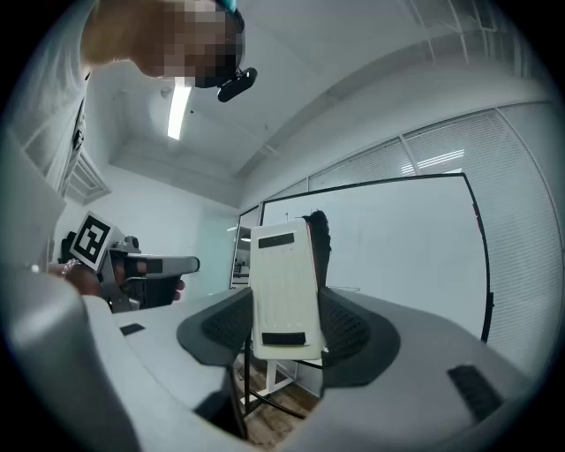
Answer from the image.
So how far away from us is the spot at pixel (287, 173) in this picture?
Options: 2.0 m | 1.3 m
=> 2.0 m
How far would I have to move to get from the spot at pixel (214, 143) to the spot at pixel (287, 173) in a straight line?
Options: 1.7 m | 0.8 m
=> 1.7 m
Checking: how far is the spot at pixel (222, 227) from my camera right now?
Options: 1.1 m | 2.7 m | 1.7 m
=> 2.7 m
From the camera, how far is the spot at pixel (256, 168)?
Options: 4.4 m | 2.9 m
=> 2.9 m
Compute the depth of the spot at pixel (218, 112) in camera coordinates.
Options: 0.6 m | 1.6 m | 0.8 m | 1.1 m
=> 1.6 m
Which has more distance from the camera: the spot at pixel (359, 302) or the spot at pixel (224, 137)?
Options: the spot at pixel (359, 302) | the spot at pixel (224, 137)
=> the spot at pixel (224, 137)
